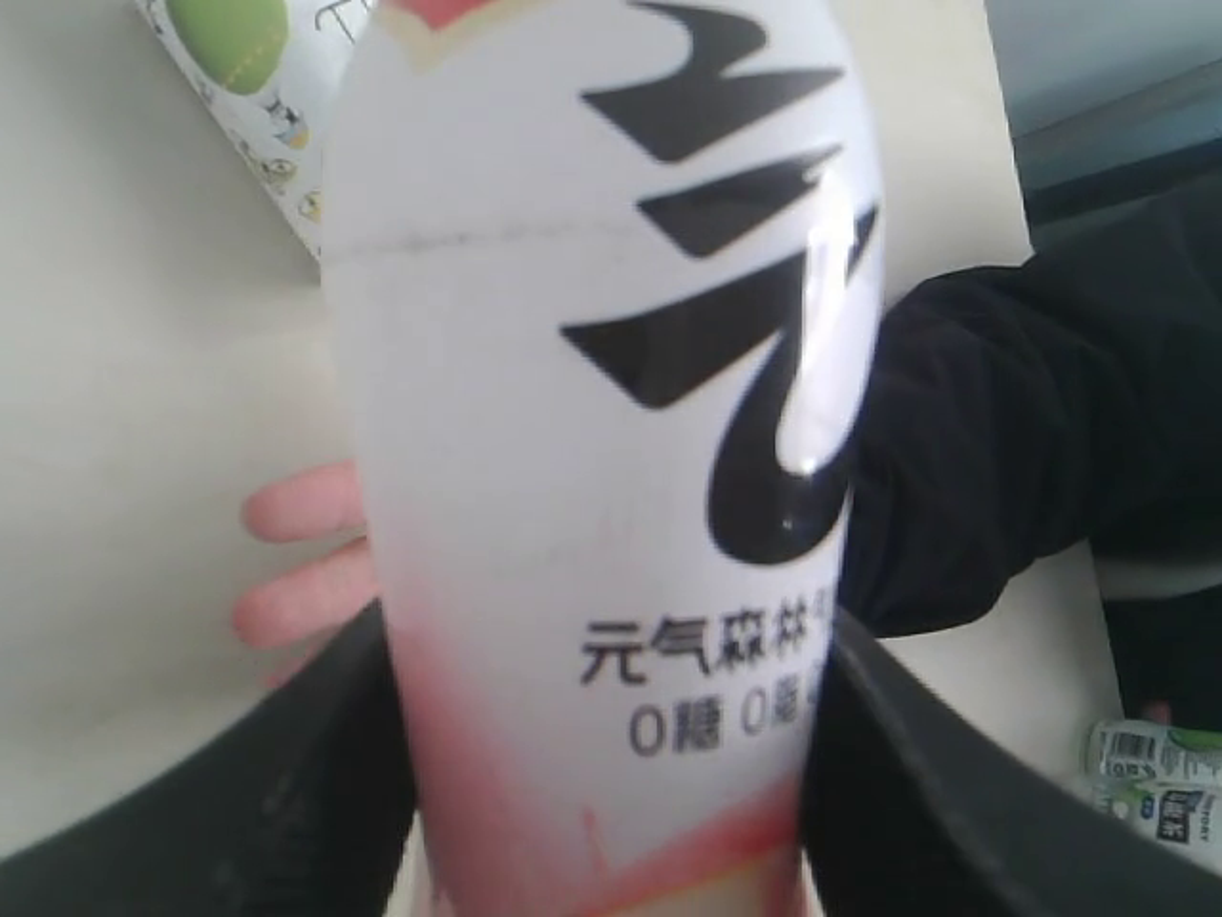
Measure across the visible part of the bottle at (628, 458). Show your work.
True span ≈ 5.0 cm
Edges: (358, 458), (846, 458)
Span in the image = 846 - 358 = 488 px
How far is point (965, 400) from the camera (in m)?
0.408
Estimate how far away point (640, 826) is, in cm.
8.9
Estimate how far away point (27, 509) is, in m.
0.260
